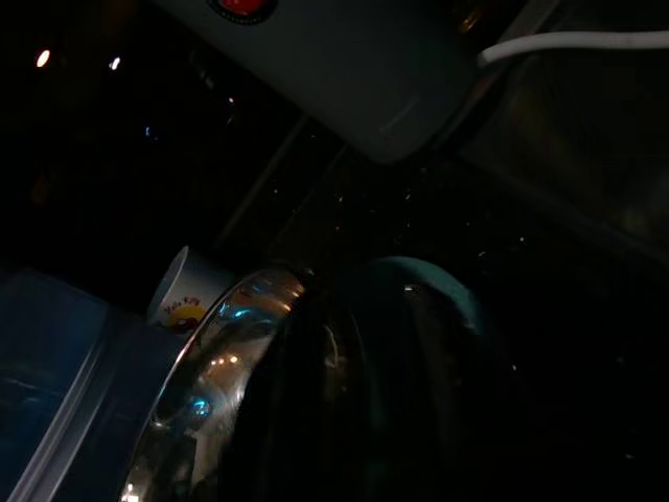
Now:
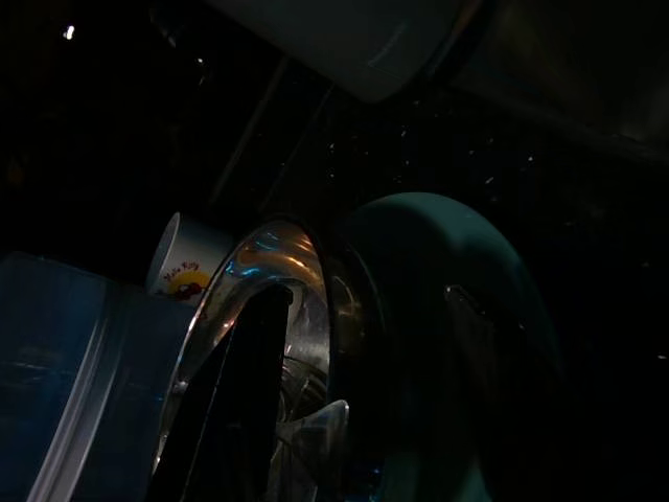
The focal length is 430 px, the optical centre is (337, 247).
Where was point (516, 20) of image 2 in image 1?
[525, 102]
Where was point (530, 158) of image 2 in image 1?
[521, 238]
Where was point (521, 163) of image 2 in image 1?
[512, 242]
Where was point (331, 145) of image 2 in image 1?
[340, 199]
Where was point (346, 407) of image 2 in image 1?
moved
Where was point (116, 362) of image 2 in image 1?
[105, 389]
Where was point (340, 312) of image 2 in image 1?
moved
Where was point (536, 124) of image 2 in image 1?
[530, 205]
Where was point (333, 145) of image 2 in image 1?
[342, 199]
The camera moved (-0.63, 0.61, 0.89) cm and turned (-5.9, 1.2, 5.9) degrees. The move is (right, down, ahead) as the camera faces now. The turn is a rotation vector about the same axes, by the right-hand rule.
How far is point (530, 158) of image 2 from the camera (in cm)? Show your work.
In image 1: (521, 238)
Lens distortion: small
Corrected for the turn = (521, 238) rotated by (5.9, -1.2, -5.9) degrees = (508, 175)
Parallax in x = 508 - 530 = -22 px
Pixels from centre = 508 - 337 = 171 px
Depth = (focal length * move right - pixels from centre * move ahead) / parallax = (430 * (-0.63) - 171 * 0.89) / (-22) = (-270.9 - 152.19) / (-22) = -423.09 / (-22) = 19.2 cm
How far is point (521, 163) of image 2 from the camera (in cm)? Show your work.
In image 1: (512, 242)
Lens distortion: small
Corrected for the turn = (512, 242) rotated by (5.9, -1.2, -5.9) degrees = (499, 180)
Parallax in x = 499 - 521 = -22 px
Pixels from centre = 499 - 337 = 162 px
Depth = (focal length * move right - pixels from centre * move ahead) / parallax = (430 * (-0.63) - 162 * 0.89) / (-22) = (-270.9 - 144.18) / (-22) = -415.08 / (-22) = 18.9 cm
